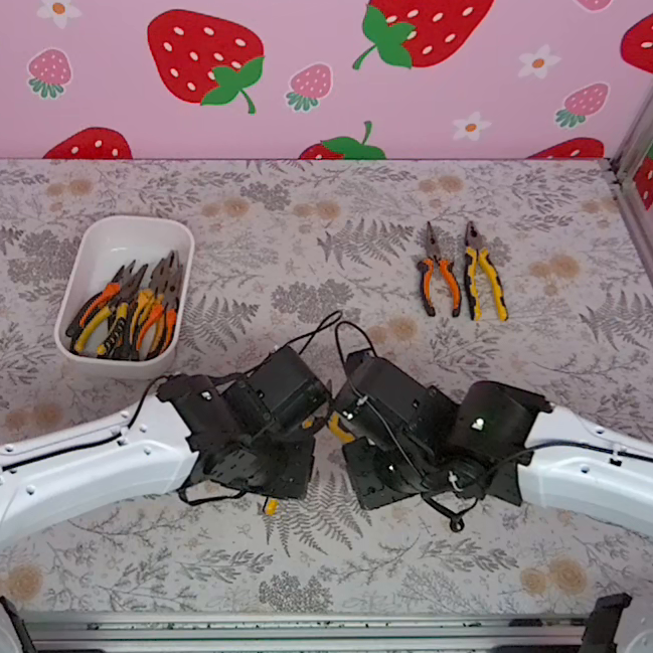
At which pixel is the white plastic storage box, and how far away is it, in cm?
(105, 246), 107.9 cm
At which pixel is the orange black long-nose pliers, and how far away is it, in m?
(435, 260), 1.094 m
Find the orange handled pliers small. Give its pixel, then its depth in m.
(163, 305), 1.018 m
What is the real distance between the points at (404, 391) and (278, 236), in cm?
54.4
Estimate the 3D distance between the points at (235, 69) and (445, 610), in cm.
77.8
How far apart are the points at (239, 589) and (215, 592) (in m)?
0.03
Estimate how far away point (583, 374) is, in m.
0.99
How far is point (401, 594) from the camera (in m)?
0.82
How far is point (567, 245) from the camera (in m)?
1.13
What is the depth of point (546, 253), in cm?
112.2
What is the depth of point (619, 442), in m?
0.51
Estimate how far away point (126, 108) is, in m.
1.19
